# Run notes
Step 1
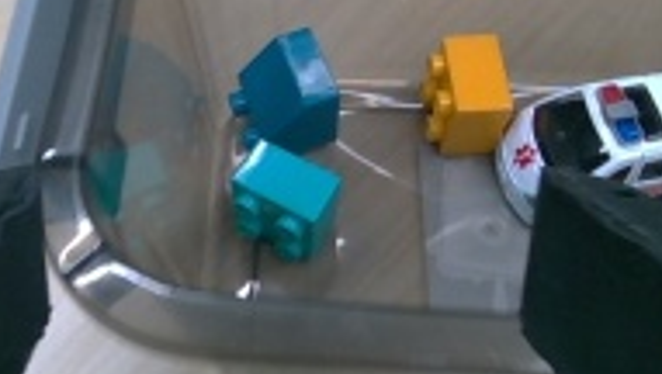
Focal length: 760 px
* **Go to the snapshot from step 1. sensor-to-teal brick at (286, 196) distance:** 246 millimeters.
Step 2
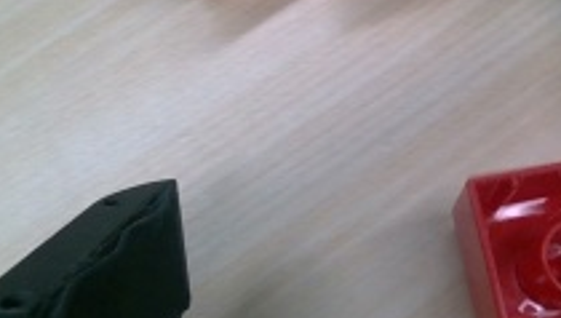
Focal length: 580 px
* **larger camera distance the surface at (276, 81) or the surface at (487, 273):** The surface at (276, 81).
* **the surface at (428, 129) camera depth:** 119 millimeters.
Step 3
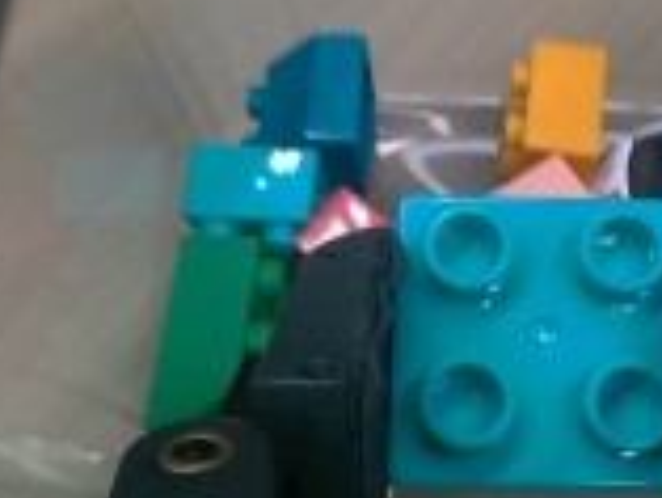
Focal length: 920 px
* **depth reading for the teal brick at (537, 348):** 101 millimeters.
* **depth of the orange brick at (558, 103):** 228 millimeters.
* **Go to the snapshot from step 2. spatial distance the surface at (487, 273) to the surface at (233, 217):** 53 millimeters.
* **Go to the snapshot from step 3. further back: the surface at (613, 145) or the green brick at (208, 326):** The surface at (613, 145).
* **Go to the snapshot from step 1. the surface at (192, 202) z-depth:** 244 millimeters.
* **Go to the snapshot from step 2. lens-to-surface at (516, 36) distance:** 122 millimeters.
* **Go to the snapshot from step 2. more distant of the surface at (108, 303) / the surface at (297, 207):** The surface at (297, 207).
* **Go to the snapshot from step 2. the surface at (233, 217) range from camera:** 119 millimeters.
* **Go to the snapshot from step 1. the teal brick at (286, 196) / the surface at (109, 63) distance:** 98 millimeters.
